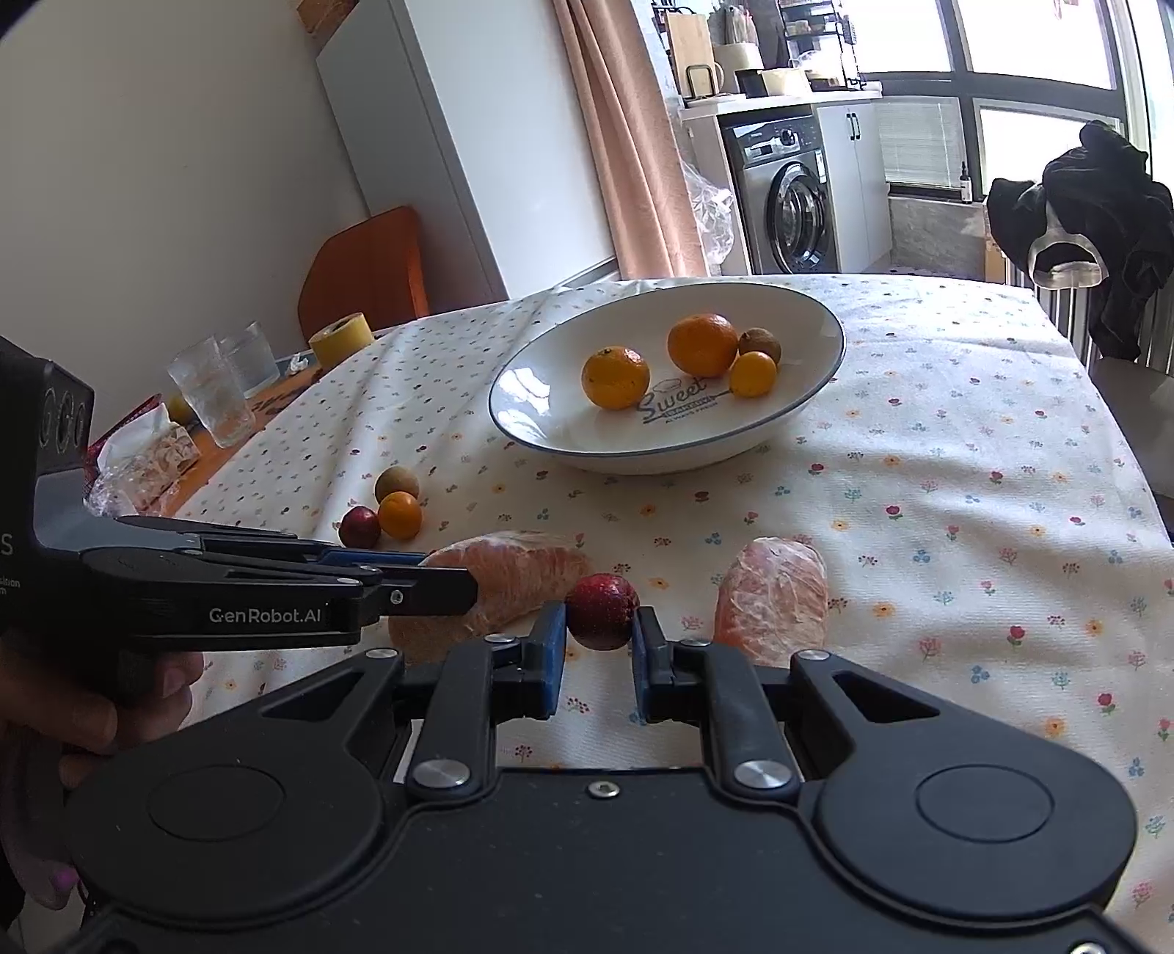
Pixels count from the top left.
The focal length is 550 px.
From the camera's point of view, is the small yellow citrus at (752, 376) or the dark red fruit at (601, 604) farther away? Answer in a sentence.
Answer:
Of the dark red fruit at (601, 604) and the small yellow citrus at (752, 376), the one farther from the camera is the small yellow citrus.
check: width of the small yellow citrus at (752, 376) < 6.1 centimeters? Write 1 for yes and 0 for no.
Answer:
1
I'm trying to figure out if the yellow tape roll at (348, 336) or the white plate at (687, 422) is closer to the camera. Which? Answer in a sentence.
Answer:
Measured from the camera, the closer of the yellow tape roll at (348, 336) and the white plate at (687, 422) is the white plate.
